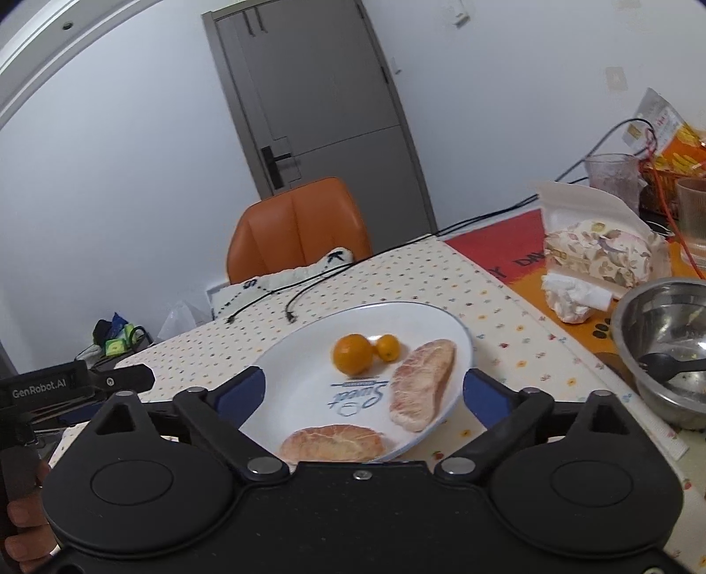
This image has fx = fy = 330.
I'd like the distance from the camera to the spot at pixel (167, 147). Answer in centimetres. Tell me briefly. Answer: In camera coordinates, the spot at pixel (167, 147) has a depth of 143.0 cm.
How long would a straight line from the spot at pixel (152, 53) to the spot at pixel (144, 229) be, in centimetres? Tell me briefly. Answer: The distance from the spot at pixel (152, 53) to the spot at pixel (144, 229) is 105.4 cm.
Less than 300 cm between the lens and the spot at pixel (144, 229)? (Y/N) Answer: Y.
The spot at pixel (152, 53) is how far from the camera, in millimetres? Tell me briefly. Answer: The spot at pixel (152, 53) is at a depth of 1198 mm.
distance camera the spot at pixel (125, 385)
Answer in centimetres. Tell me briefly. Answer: The depth of the spot at pixel (125, 385) is 16.0 cm.
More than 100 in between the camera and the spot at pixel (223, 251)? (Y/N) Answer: N.
